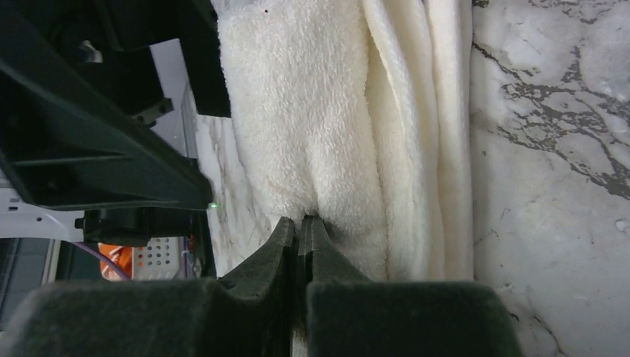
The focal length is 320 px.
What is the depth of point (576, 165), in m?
0.091
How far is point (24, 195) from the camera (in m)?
0.137
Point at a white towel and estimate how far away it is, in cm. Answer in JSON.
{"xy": [346, 70], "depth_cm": 11.8}
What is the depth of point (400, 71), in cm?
11.3
